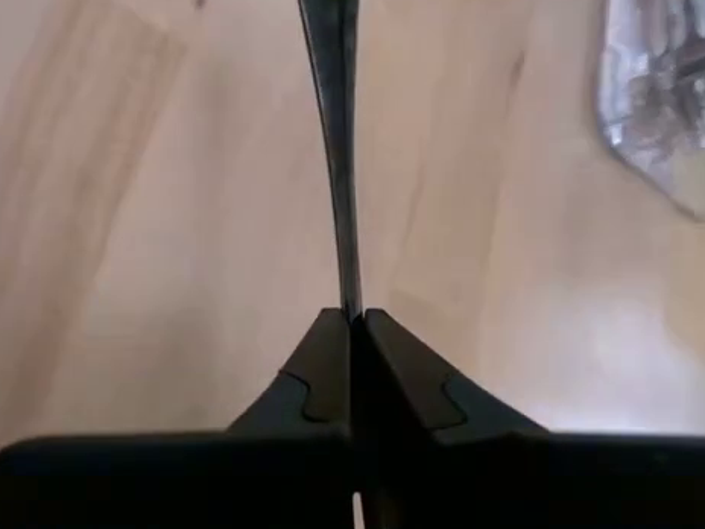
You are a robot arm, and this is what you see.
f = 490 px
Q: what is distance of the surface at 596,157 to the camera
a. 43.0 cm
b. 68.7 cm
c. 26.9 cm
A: c.
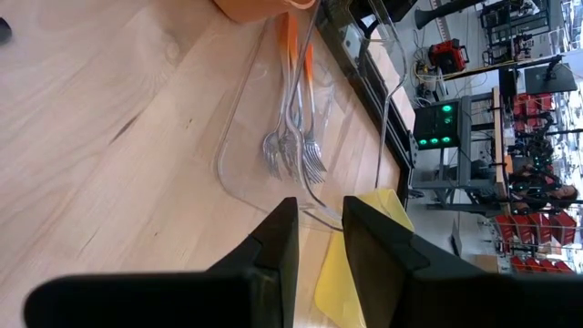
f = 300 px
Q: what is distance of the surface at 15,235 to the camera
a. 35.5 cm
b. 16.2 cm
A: b.
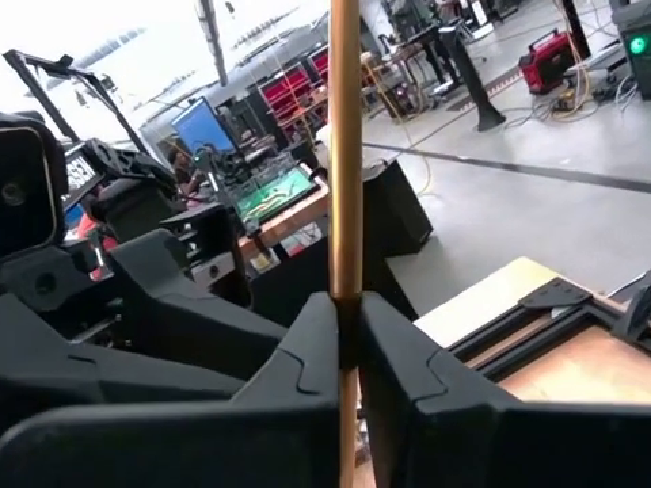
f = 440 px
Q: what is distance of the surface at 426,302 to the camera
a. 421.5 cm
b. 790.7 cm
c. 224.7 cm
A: c.
